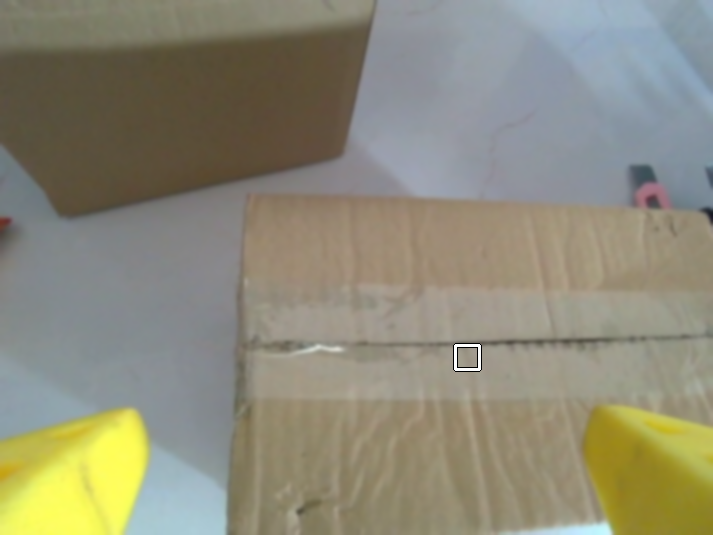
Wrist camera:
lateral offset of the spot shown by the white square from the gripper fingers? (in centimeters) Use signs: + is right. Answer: 4.1
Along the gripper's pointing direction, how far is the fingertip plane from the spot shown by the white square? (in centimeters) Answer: 7.0
